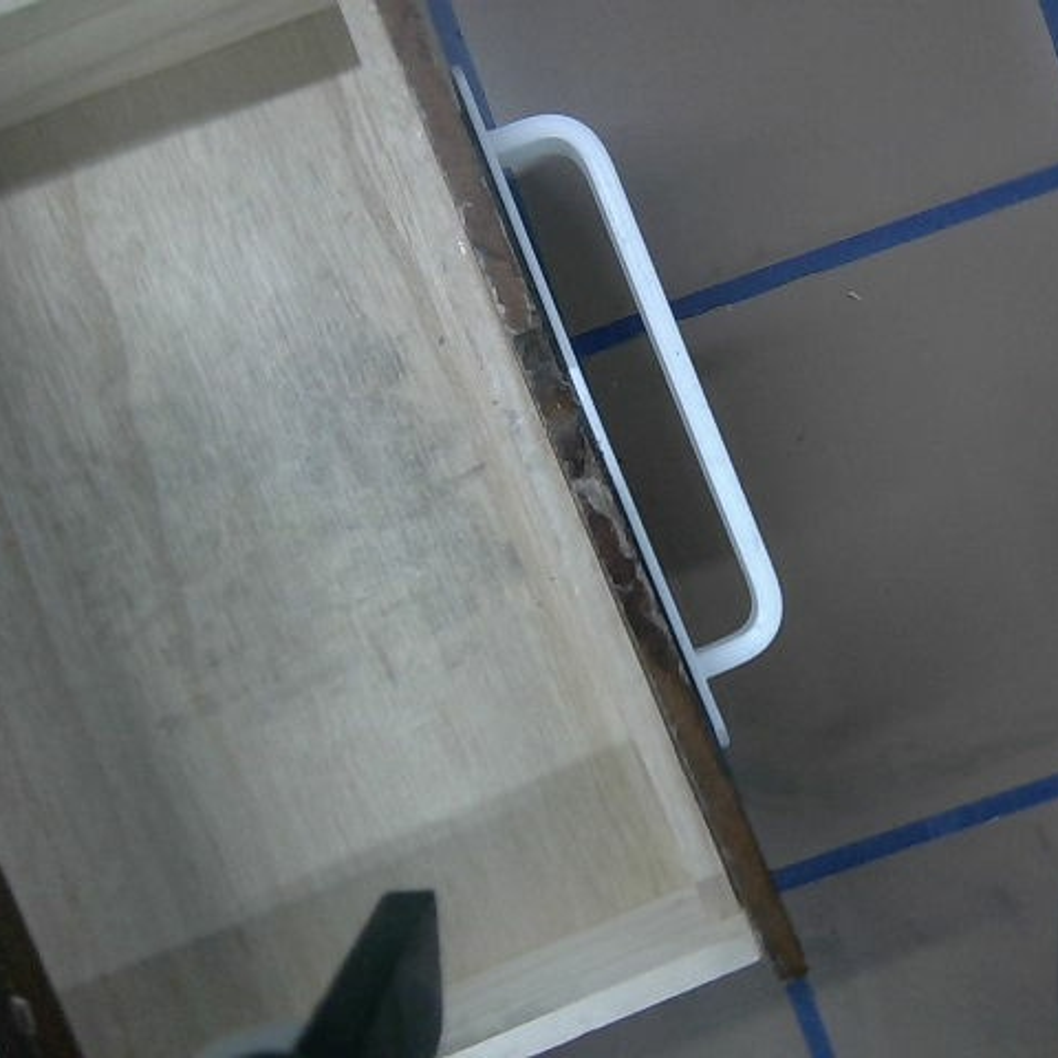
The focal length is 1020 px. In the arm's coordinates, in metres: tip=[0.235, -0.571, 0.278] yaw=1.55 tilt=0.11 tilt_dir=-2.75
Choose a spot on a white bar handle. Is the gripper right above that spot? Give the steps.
White bar handle: at (523, 142)
Where the gripper would land: (734, 756)
Offset right in the picture ≈ -0.058 m
Offset up in the picture ≈ 0.172 m
Picture right, in the arm's axes = (cos(yaw), sin(yaw)) = (cos(1.55), sin(1.55)) = (0.021, 1.000)
Picture up, in the arm's axes = (-sin(yaw), cos(yaw)) = (-1.000, 0.021)
Move = offset right · picture right + offset up · picture up = -0.058 · (0.021, 1.000) + 0.172 · (-1.000, 0.021) = (-0.173, -0.054) m
Goal = tip + move = (0.235, -0.571) + (-0.173, -0.054) = (0.062, -0.625) m
Length of the move = √((-0.173)² + (-0.054)²) = 0.181 m
Lined up (within 0.02 m)? 0.181 ≥ 0.02, so no
